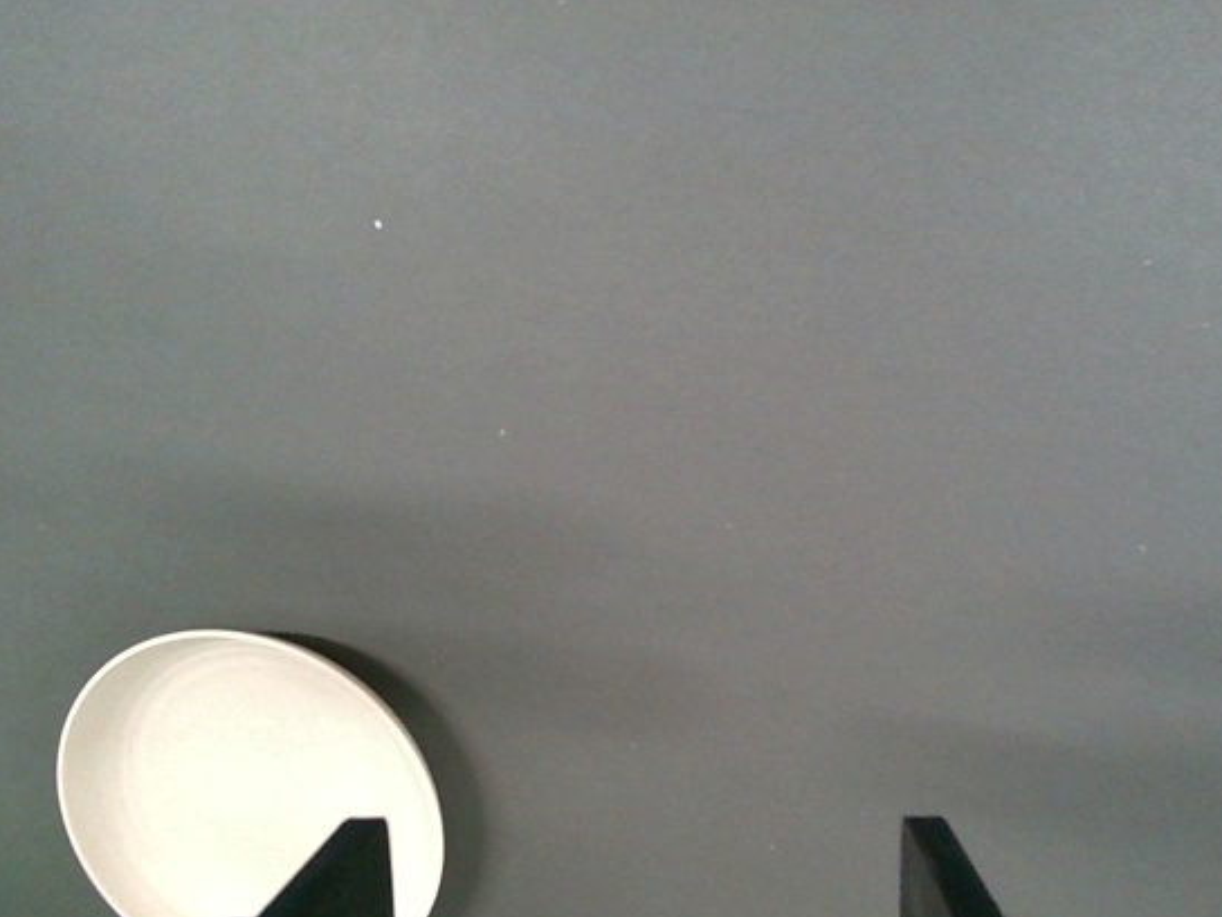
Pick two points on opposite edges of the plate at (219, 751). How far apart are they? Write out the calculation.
Actual span ~ 19.3 cm
Edges: (56, 774), (439, 812)
Apparent span = sqrt((439 - 56)**2 + (812 - 774)**2) = 385 px
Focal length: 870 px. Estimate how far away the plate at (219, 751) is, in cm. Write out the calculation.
Distance = focal length * actual span / apparent span = 870 * 19.3 / 385 = 43.6 cm
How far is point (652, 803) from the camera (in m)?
0.42
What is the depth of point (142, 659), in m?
0.41
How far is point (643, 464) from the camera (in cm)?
38.2
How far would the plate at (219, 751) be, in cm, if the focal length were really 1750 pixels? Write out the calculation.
Distance = focal length * actual span / apparent span = 1750 * 19.3 / 385 = 87.7 cm
